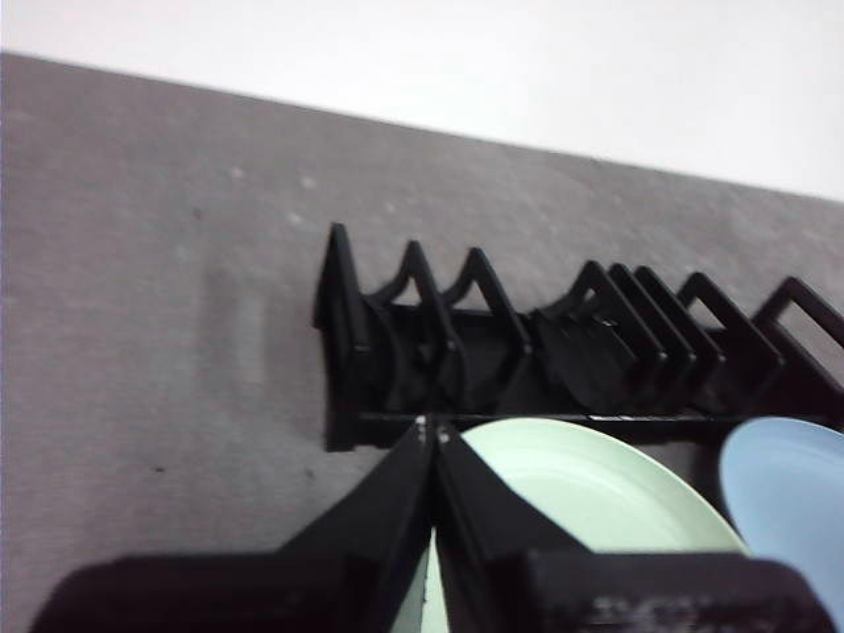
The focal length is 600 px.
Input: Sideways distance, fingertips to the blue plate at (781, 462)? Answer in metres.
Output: Right by 0.249 metres.
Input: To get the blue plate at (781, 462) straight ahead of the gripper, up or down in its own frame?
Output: Down.
